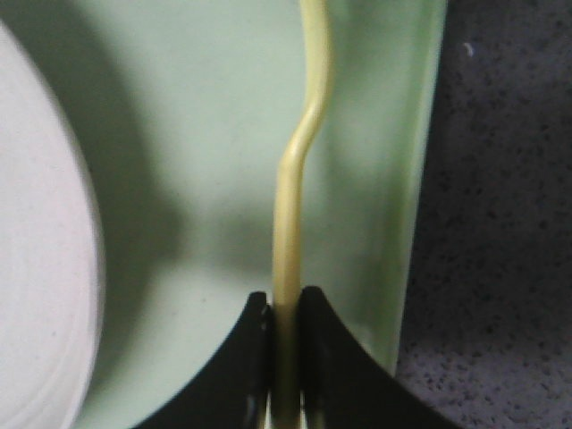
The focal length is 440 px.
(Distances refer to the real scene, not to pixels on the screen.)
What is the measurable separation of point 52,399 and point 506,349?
142 mm

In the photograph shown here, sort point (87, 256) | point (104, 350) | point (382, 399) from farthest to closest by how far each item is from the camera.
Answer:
point (104, 350) → point (87, 256) → point (382, 399)

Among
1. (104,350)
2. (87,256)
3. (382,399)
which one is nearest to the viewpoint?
(382,399)

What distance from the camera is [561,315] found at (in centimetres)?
13.1

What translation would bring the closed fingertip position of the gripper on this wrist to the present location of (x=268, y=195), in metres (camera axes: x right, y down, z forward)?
(-0.008, -0.035, 0.019)

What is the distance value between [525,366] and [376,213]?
66 mm

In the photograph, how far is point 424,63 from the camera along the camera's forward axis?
11.7 centimetres

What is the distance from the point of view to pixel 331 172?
0.431ft

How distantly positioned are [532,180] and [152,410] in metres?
0.142

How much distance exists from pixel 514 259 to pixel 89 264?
12.0 cm

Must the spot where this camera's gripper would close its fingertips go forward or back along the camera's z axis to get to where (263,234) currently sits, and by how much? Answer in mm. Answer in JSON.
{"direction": "forward", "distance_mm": 21}

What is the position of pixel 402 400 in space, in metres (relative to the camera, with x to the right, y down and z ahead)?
(0.018, 0.030, 0.067)

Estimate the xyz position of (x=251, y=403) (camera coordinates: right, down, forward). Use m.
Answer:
(-0.005, 0.030, 0.067)

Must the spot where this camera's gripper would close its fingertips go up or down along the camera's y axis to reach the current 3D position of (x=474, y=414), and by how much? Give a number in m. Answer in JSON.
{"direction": "down", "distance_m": 0.034}

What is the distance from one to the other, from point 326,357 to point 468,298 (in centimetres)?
7.2

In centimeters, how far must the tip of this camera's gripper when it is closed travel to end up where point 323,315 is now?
2.2

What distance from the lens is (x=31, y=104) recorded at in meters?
0.129

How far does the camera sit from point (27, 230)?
14.4 cm

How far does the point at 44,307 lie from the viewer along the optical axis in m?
0.146

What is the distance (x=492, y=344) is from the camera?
135 millimetres

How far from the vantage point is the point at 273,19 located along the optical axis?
0.127 m

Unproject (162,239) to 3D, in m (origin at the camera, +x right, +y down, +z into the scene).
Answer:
(-0.039, 0.012, 0.142)

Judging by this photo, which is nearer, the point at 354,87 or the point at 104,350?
the point at 354,87

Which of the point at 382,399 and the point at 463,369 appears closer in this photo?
the point at 382,399

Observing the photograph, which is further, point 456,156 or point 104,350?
point 104,350

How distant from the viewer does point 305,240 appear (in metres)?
0.136

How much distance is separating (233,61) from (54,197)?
7.0cm
